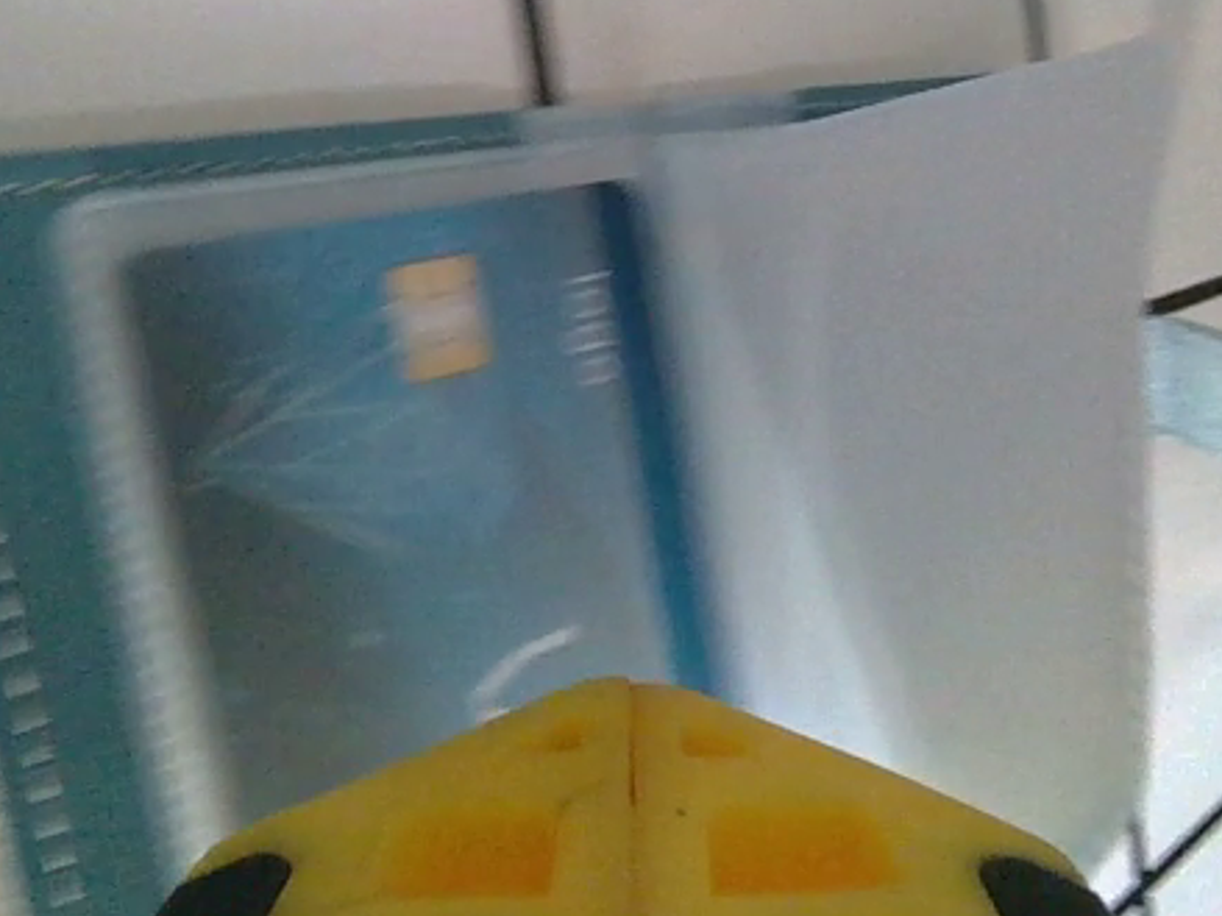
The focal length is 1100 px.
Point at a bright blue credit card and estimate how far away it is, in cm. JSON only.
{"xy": [407, 424], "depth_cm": 10.3}
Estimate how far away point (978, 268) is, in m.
0.156
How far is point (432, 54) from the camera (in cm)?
11.3
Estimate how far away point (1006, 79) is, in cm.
16.4
